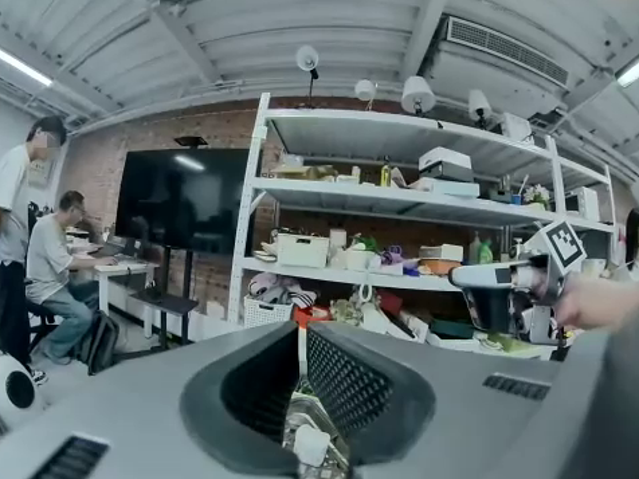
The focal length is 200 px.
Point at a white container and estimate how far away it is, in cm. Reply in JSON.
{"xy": [297, 251], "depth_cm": 92.9}
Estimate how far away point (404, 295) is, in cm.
141.6
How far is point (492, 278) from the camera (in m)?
0.19
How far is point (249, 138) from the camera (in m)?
1.79
